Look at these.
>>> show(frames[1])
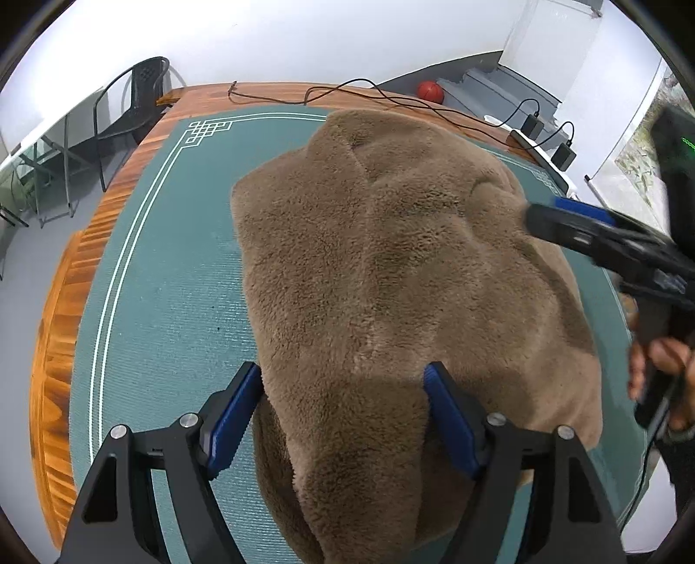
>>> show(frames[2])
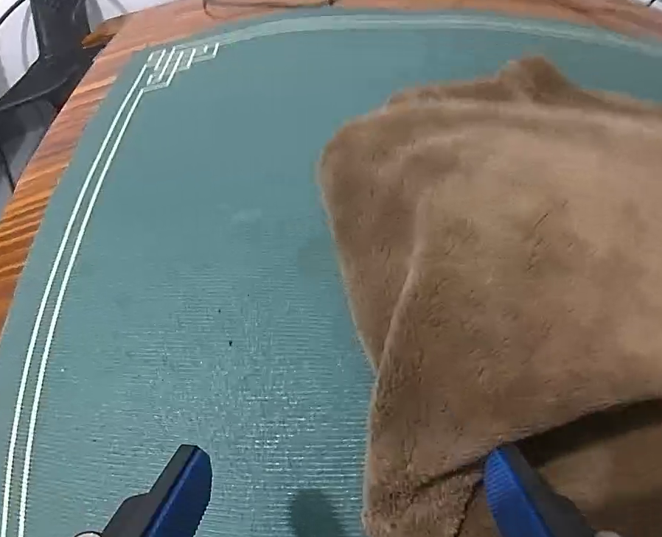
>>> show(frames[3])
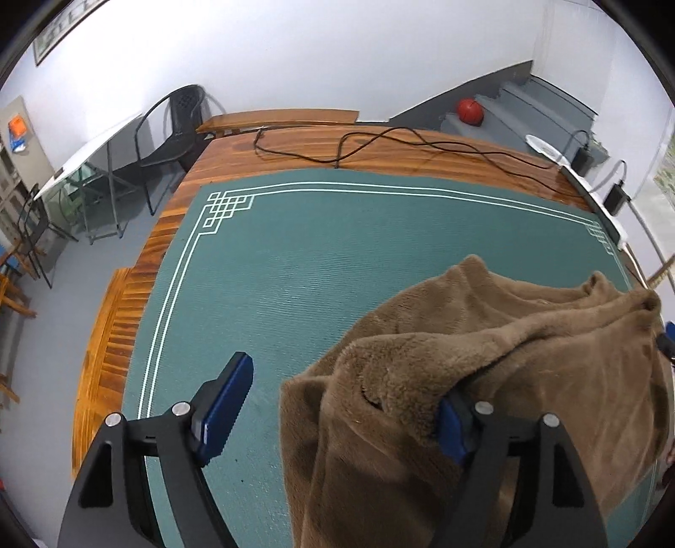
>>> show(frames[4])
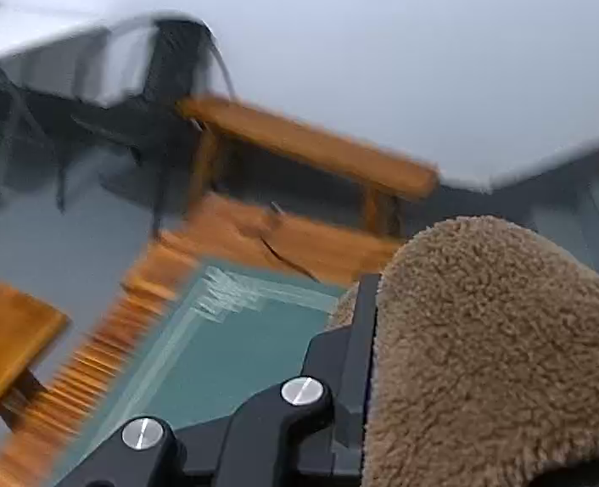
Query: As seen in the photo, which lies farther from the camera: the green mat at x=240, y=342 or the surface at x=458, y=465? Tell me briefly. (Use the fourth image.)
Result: Looks like the green mat at x=240, y=342.
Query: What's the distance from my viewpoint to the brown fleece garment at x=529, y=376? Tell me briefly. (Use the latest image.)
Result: Somewhere near 6.6 centimetres.
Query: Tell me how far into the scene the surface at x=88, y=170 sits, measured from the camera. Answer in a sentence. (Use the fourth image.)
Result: I'd say 230.7 centimetres.
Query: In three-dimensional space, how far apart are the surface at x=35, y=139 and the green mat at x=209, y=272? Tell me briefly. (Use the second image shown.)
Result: Straight line: 220.8 centimetres.
